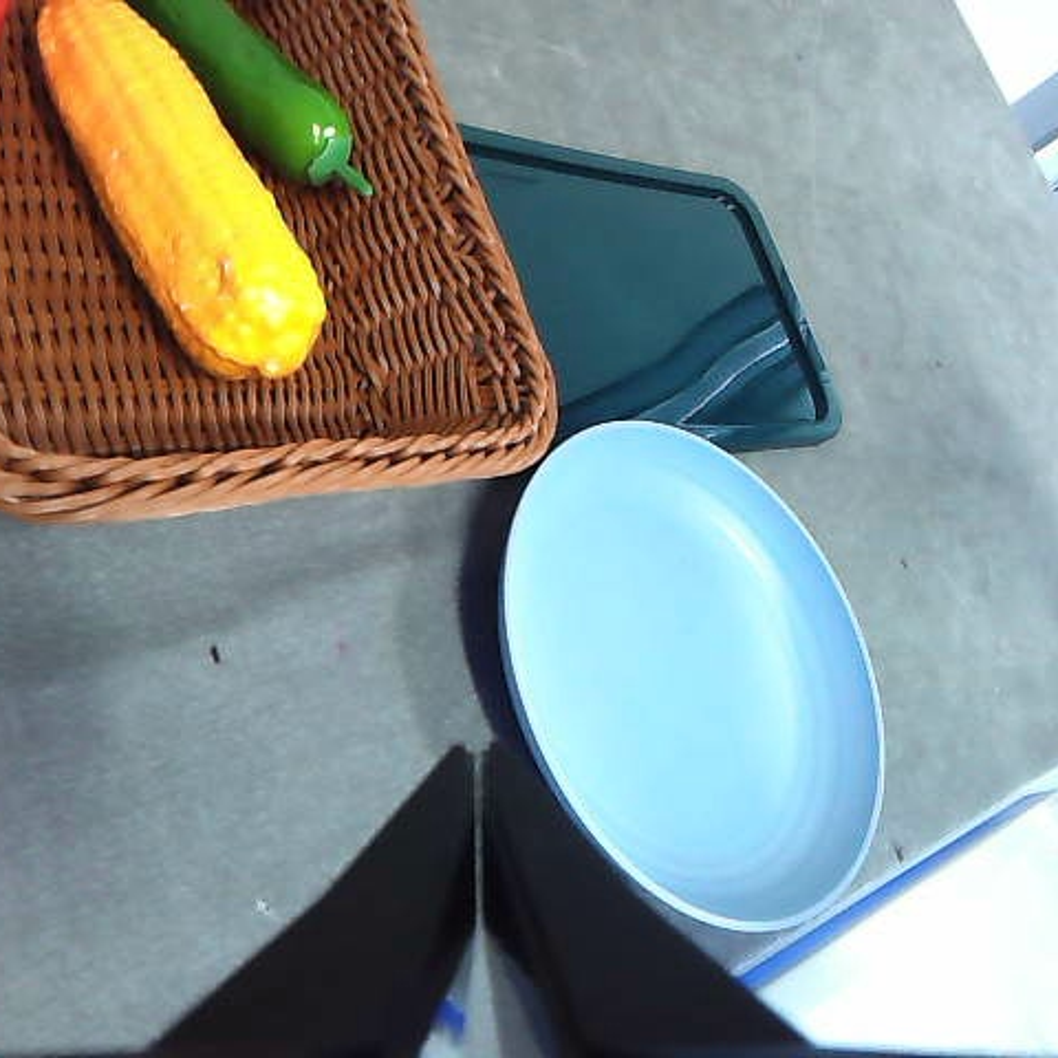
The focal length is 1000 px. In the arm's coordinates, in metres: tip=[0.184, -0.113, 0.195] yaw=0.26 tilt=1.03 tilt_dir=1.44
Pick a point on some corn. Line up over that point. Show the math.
Corn: pixel (184, 190)
Going straight down, the gripper lands at: (103, 972)
Offset right in the picture ~ -0.033 m, after correcting for the viewing angle (in raw pixels, the point is right of the landing spot)
Offset up in the picture ~ 0.199 m
Picture right, in the arm's axes = (cos(yaw), sin(yaw)) = (cos(0.26), sin(0.26)) = (0.966, 0.257)
Picture up, in the arm's axes = (-sin(yaw), cos(yaw)) = (-0.257, 0.966)
Move = offset right * picture right + offset up * picture up = -0.033 * (0.966, 0.257) + 0.199 * (-0.257, 0.966) = (-0.083, 0.184) m
New position = tip + move = (0.184, -0.113) + (-0.083, 0.184) = (0.101, 0.071) m
Distance to move = sqrt((-0.083)**2 + 0.184**2) = 0.202 m
Lined up to begin with (within 0.02 m)? 0.202 >= 0.02, so no
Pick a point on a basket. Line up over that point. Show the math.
Basket: pixel (1, 452)
Going straight down, the gripper lands at: (103, 972)
Offset right in the picture ~ -0.059 m
Offset up in the picture ~ 0.093 m
Picture right, in the arm's axes = (cos(yaw), sin(yaw)) = (cos(0.26), sin(0.26)) = (0.966, 0.257)
Picture up, in the arm's axes = (-sin(yaw), cos(yaw)) = (-0.257, 0.966)
Move = offset right * picture right + offset up * picture up = -0.059 * (0.966, 0.257) + 0.093 * (-0.257, 0.966) = (-0.081, 0.075) m
New position = tip + move = (0.184, -0.113) + (-0.081, 0.075) = (0.103, -0.038) m
Distance to move = sqrt((-0.081)**2 + 0.075**2) = 0.110 m
Lined up to begin with (within 0.02 m)? 0.110 >= 0.02, so no
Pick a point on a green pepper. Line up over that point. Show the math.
Green pepper: pixel (254, 87)
Going straight down, the gripper lands at: (103, 972)
Offset right in the picture ~ -0.016 m, after correcting for the viewing angle (in raw pixels, the point is right of the landing spot)
Offset up in the picture ~ 0.275 m
Picture right, in the arm's axes = (cos(yaw), sin(yaw)) = (cos(0.26), sin(0.26)) = (0.966, 0.257)
Picture up, in the arm's axes = (-sin(yaw), cos(yaw)) = (-0.257, 0.966)
Move = offset right * picture right + offset up * picture up = -0.016 * (0.966, 0.257) + 0.275 * (-0.257, 0.966) = (-0.086, 0.262) m
New position = tip + move = (0.184, -0.113) + (-0.086, 0.262) = (0.098, 0.149) m
Distance to move = sqrt((-0.086)**2 + 0.262**2) = 0.276 m
Lined up to begin with (within 0.02 m)? 0.276 >= 0.02, so no
